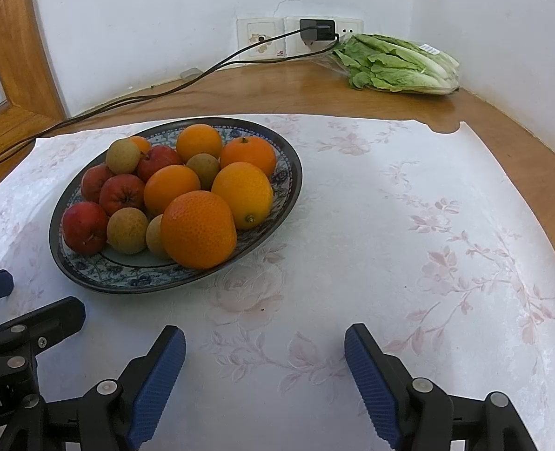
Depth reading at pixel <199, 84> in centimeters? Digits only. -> 41.0
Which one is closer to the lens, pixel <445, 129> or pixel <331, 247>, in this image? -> pixel <331, 247>
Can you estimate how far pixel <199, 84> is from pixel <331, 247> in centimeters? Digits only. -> 38.1
